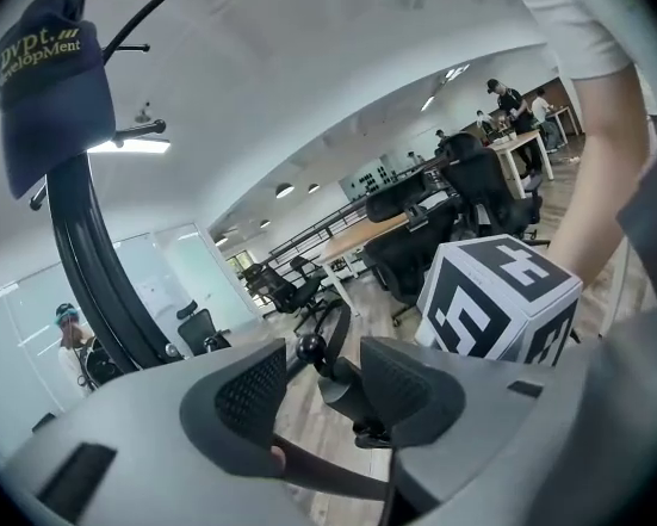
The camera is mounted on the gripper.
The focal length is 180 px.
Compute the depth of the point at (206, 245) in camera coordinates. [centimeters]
I'd say 301 centimeters.

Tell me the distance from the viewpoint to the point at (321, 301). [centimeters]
Somewhere near 265 centimeters.

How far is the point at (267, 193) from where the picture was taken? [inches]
Estimated at 145 inches.

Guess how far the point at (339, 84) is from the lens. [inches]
The camera is 69 inches from the point at (339, 84).

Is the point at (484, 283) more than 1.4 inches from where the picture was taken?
Yes.

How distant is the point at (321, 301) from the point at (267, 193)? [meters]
They're about 2.65 meters apart.

